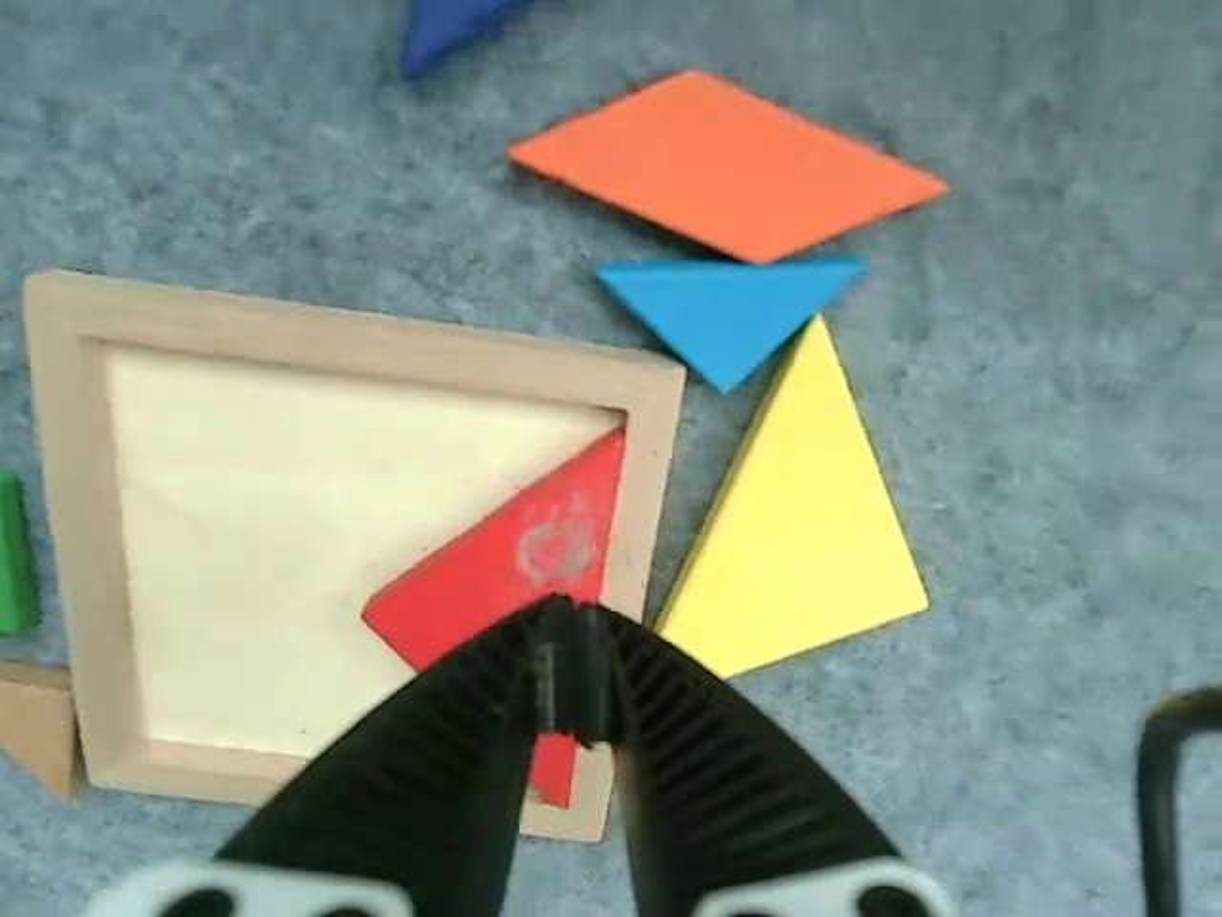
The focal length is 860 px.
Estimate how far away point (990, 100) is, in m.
0.150
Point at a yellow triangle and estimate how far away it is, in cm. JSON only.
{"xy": [791, 516], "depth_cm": 17.3}
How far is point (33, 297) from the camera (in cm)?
15.9
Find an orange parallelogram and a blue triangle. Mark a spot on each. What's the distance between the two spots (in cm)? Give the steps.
Orange parallelogram: at (726, 165), depth ≈ 14.6 cm
Blue triangle: at (726, 308), depth ≈ 15.6 cm
Offset across the image ≈ 2.2 cm
Depth offset = 15.6 - 14.6 = 1.0 cm
Straight-line distance = sqrt(offset across the image^2 + depth offset^2) = sqrt(2.2^2 + 1.0^2) = 2.4 cm
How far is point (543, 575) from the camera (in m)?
0.177
